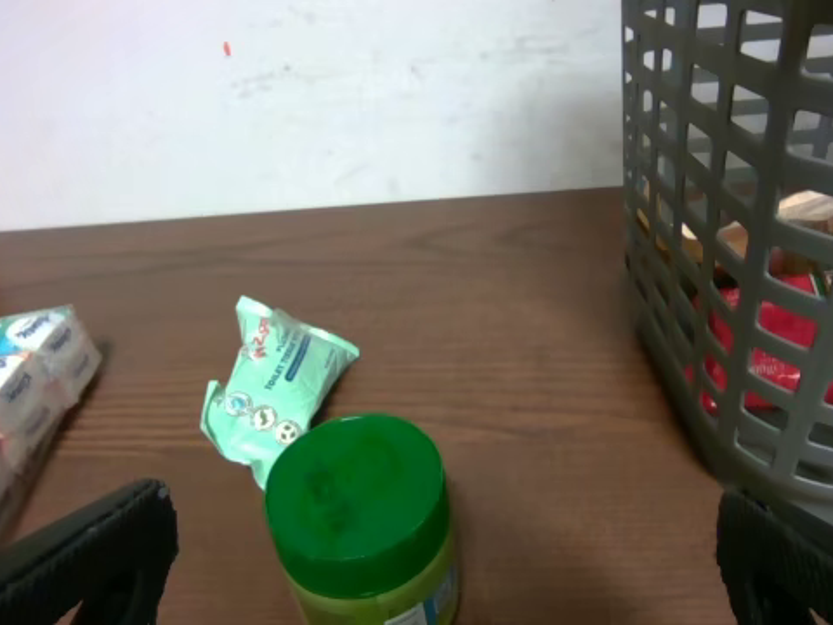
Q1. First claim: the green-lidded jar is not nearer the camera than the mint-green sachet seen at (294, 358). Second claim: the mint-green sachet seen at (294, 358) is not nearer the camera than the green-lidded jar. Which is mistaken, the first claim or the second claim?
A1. the first claim

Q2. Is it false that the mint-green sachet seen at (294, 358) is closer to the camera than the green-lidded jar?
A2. yes

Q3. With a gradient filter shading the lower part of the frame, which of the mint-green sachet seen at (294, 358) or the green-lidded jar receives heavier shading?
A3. the green-lidded jar

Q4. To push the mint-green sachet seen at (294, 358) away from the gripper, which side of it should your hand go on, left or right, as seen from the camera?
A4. right

